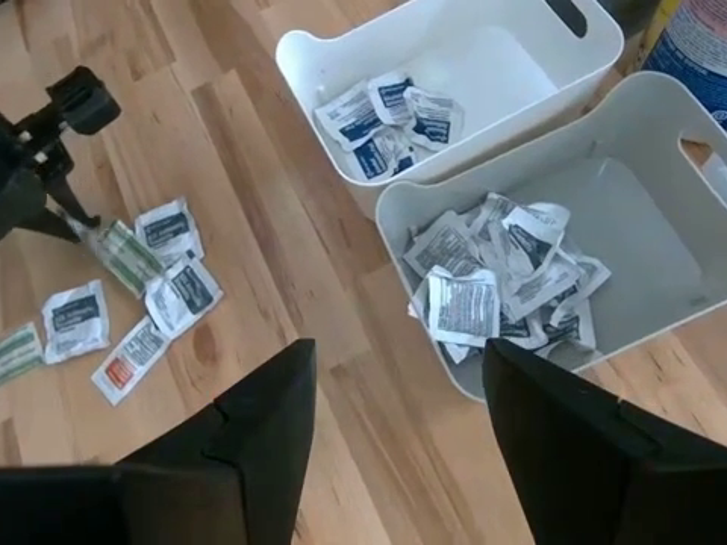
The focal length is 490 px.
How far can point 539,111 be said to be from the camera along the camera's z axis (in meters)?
0.296

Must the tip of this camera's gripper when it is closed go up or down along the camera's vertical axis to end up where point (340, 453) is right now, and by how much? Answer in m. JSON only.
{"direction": "down", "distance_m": 0.100}

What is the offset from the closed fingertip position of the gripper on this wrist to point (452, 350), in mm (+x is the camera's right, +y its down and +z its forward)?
(43, 28, 181)

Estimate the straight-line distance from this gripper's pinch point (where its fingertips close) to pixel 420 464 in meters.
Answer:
0.230

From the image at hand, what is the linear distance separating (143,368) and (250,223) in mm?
134

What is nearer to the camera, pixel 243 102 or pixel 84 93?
pixel 84 93

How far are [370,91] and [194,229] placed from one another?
17.5 centimetres

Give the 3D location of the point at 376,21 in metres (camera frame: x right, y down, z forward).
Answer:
(0.009, -0.182, 0.355)

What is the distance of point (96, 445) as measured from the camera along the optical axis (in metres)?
0.345

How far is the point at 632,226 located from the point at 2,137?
1.322 ft

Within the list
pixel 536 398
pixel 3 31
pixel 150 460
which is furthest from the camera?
pixel 3 31

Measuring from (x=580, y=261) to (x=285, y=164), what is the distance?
232mm

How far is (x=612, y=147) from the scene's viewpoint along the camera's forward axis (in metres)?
0.343

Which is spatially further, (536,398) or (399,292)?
(399,292)

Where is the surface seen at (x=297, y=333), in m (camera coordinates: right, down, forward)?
(-0.047, 0.044, 0.350)

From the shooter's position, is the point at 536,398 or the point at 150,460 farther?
the point at 536,398

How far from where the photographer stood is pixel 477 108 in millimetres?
381

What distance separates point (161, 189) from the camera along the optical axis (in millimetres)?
404

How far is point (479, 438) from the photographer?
31.3 centimetres

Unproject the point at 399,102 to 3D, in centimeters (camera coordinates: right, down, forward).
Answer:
(2.8, -13.3, 38.3)

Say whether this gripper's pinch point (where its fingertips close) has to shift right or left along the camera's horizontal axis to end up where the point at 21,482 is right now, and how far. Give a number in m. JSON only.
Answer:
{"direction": "left", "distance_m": 0.034}

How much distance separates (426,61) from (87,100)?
25.4 centimetres

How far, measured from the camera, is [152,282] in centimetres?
37.2

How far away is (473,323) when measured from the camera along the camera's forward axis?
0.298m

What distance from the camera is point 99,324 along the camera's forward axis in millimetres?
371

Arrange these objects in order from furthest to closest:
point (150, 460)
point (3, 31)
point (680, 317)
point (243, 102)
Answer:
point (3, 31) → point (243, 102) → point (680, 317) → point (150, 460)

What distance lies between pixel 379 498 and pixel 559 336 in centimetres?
15.3
